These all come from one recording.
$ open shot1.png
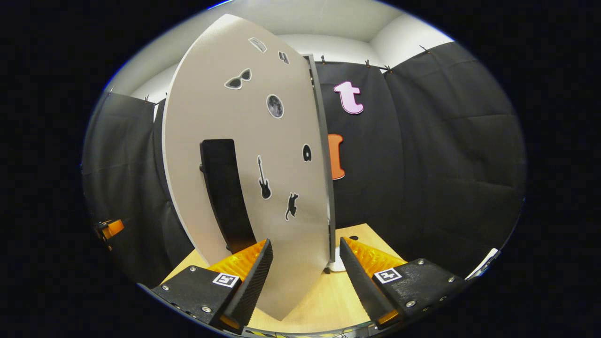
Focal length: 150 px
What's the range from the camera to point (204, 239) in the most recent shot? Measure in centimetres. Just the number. 11.5
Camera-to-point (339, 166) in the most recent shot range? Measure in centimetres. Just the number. 97.8
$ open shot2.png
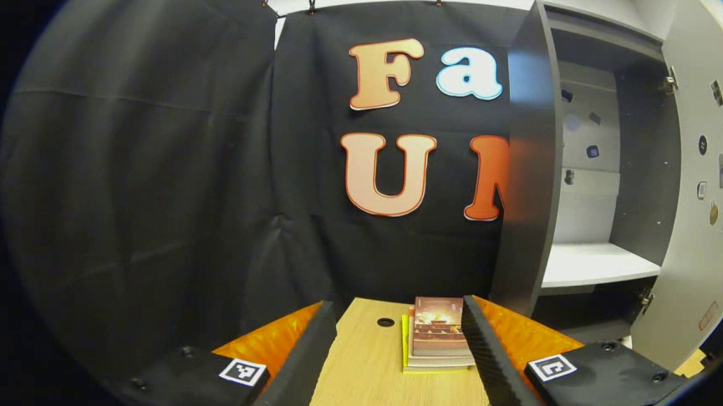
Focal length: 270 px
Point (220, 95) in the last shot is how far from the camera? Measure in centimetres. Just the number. 68.7
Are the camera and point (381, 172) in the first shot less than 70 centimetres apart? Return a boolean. False
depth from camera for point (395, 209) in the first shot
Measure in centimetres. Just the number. 99.6
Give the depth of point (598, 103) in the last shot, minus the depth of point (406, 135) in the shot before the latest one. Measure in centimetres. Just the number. -38.2
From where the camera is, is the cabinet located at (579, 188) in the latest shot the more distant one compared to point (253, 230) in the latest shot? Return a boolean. False
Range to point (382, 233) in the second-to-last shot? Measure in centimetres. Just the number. 102.4
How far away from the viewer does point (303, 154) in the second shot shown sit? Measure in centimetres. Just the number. 101.9
